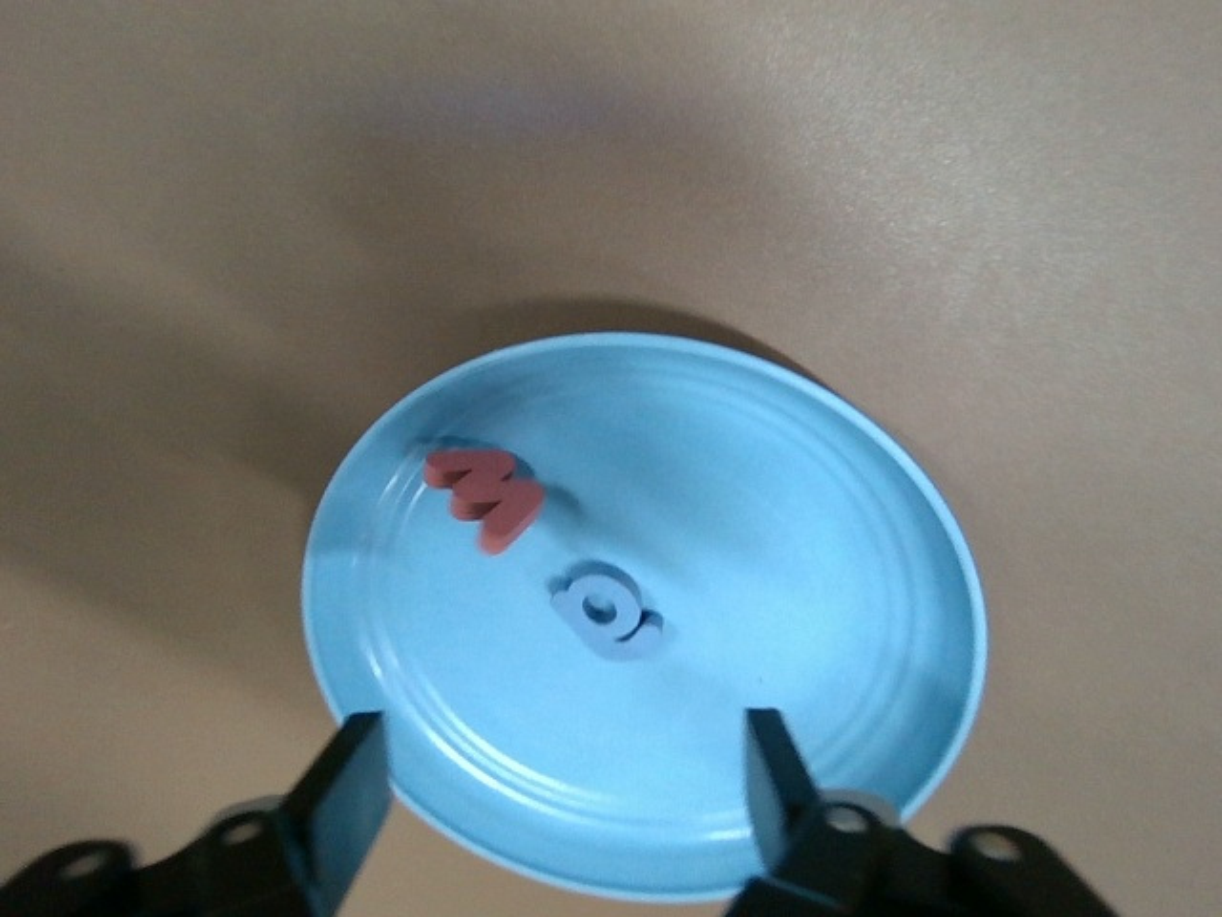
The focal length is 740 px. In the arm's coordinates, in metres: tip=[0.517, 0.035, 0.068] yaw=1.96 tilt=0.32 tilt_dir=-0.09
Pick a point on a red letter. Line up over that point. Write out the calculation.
Red letter: at (484, 495)
Where the gripper would land: (606, 584)
Gap right in the picture ≈ -0.033 m
Gap up in the picture ≈ 0.031 m
Picture right, in the arm's axes = (cos(yaw), sin(yaw)) = (cos(1.96), sin(1.96)) = (-0.379, 0.925)
Picture up, in the arm's axes = (-sin(yaw), cos(yaw)) = (-0.925, -0.379)
Move = gap right × picture right + gap up × picture up = -0.033 × (-0.379, 0.925) + 0.031 × (-0.925, -0.379) = (-0.016, -0.042) m
Target = tip + move = (0.517, 0.035) + (-0.016, -0.042) = (0.501, -0.007) m
Length of the move = √((-0.016)² + (-0.042)²) = 0.045 m
Lined up before the move (within 0.02 m)? 0.045 ≥ 0.02, so no
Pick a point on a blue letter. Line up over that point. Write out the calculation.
Blue letter: at (606, 616)
Where the gripper would land: (606, 584)
Gap right in the picture ≈ 0.000 m
Gap up in the picture ≈ -0.012 m
Picture right, in the arm's axes = (cos(yaw), sin(yaw)) = (cos(1.96), sin(1.96)) = (-0.379, 0.925)
Picture up, in the arm's axes = (-sin(yaw), cos(yaw)) = (-0.925, -0.379)
Move = gap right × picture right + gap up × picture up = 0.000 × (-0.379, 0.925) + (-0.012) × (-0.925, -0.379) = (0.011, 0.005) m
Target = tip + move = (0.517, 0.035) + (0.011, 0.005) = (0.528, 0.040) m
Length of the move = √(0.011² + 0.005²) = 0.012 m
Lined up before the move (within 0.02 m)? 0.012 < 0.02, so yes
